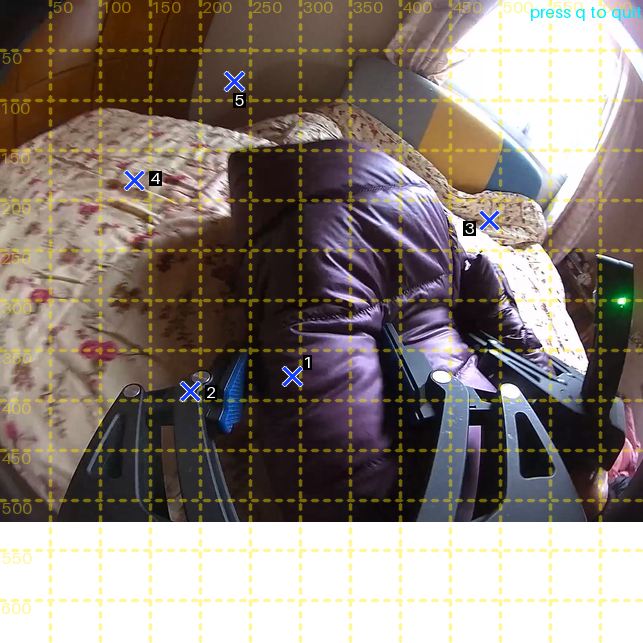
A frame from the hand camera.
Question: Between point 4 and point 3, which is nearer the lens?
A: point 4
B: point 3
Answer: A: point 4

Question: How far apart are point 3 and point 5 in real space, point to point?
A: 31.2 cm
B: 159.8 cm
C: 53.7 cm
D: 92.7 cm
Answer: B: 159.8 cm

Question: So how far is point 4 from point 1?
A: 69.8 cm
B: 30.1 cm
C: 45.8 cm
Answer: B: 30.1 cm

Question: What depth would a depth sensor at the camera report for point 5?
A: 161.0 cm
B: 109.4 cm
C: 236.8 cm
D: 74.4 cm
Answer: B: 109.4 cm

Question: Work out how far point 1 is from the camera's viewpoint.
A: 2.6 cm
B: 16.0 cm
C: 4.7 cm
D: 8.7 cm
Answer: D: 8.7 cm

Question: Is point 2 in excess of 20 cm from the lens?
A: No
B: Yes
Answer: A: No

